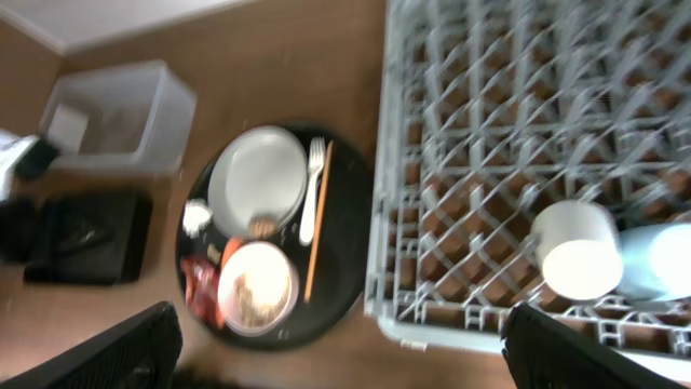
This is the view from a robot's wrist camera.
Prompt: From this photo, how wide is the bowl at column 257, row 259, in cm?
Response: My estimate is 12.4 cm.

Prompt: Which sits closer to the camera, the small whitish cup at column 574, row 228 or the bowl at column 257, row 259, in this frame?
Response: That's the small whitish cup.

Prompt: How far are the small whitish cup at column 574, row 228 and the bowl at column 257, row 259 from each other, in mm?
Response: Looks like 400 mm.

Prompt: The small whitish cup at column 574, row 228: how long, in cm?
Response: About 9.7 cm.

